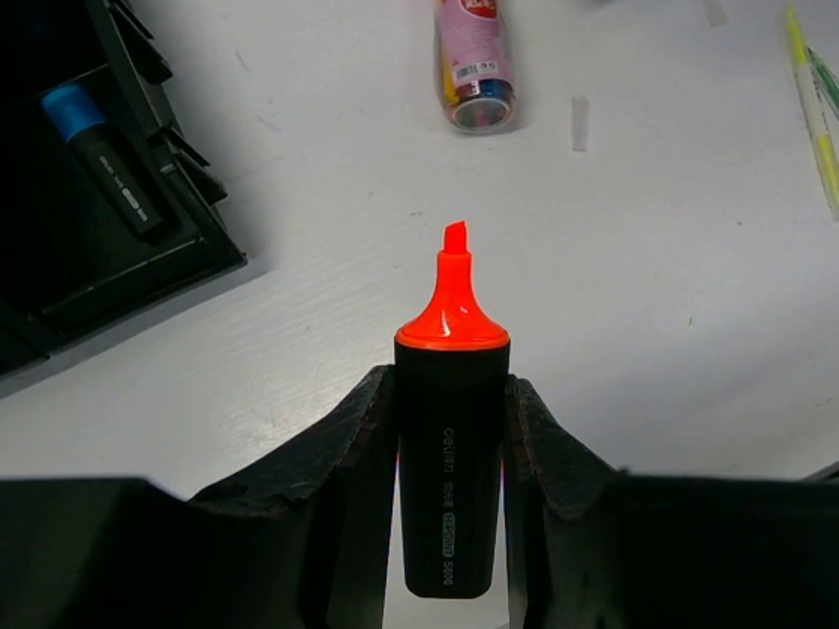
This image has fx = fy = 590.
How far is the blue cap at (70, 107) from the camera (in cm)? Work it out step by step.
Actual span ≈ 3.0 cm
Edges: (58, 88), (84, 129)
Span in pixels = √((84 - 58)² + (129 - 88)²) = 49 px
Depth = focal length · actual span / span in pixels = 590 · 3.0 / 49 = 36.1 cm
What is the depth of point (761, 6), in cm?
37.9
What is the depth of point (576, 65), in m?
0.373
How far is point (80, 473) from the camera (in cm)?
33.7
